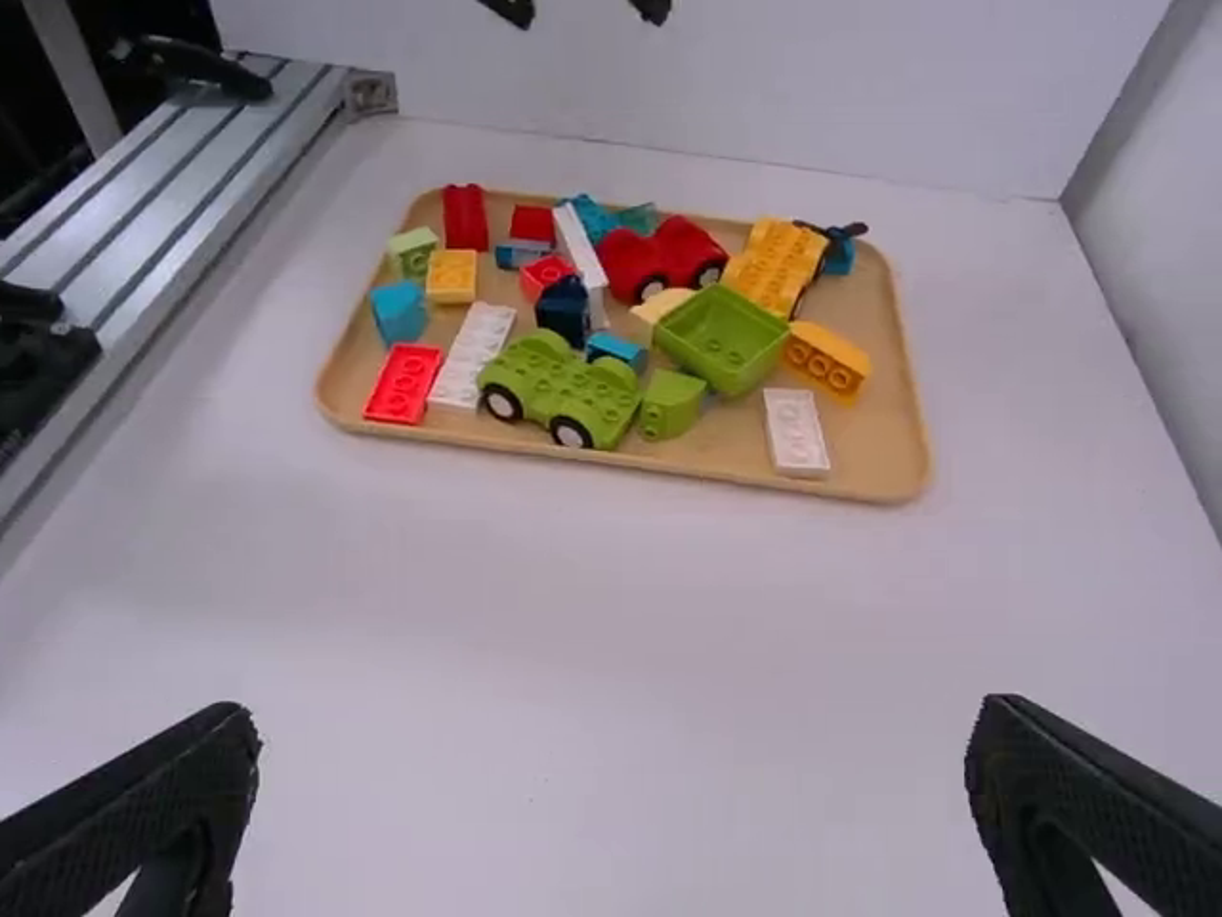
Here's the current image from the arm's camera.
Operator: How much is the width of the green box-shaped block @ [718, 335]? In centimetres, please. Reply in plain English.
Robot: A grasp on the green box-shaped block @ [718, 335] requires a jaw opening of about 7.3 cm.
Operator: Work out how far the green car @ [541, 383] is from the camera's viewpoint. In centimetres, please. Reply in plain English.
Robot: The green car @ [541, 383] has a depth from the camera of 45.6 cm.
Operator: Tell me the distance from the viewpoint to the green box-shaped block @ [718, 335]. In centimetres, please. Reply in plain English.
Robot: Along the camera's viewing axis, the green box-shaped block @ [718, 335] is 49.3 cm out.
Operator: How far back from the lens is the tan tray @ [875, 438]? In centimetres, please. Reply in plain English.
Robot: From the viewpoint of this photo, the tan tray @ [875, 438] is 47.6 cm away.
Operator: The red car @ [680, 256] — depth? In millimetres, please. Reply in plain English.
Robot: The z-distance from the camera to the red car @ [680, 256] is 543 mm.
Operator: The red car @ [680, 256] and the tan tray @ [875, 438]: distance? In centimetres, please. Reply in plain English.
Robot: The straight-line distance between the red car @ [680, 256] and the tan tray @ [875, 438] is 19.1 cm.
